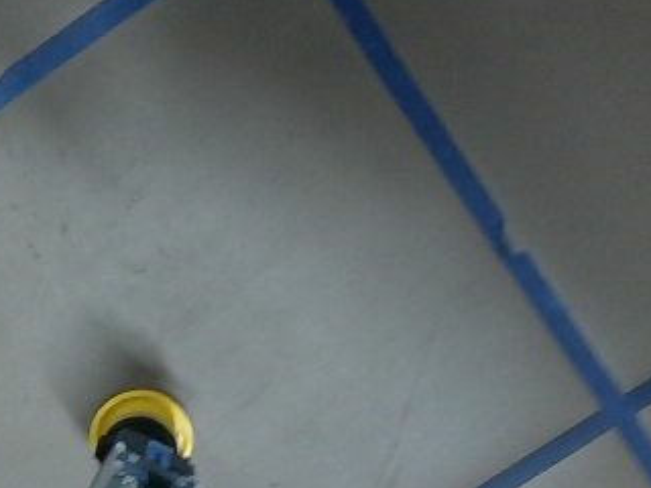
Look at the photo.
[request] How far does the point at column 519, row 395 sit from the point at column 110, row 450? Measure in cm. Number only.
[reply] 16.2
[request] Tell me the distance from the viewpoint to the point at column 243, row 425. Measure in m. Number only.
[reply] 0.370
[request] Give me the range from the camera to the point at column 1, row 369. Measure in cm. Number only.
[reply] 35.0
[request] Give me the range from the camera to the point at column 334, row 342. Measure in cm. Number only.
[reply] 36.9
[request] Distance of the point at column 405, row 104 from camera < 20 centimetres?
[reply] no
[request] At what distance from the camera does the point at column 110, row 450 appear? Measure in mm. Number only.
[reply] 331
